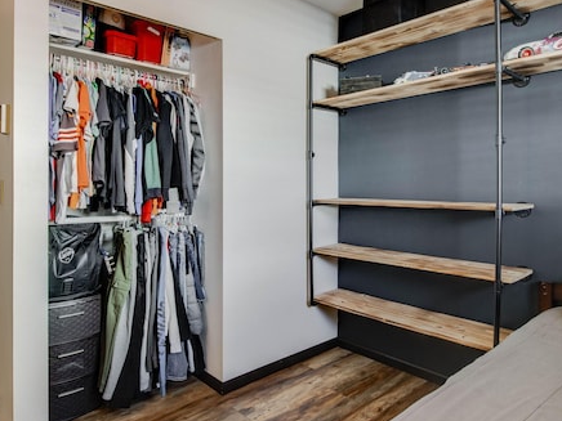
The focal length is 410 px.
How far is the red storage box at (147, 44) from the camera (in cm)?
243.9
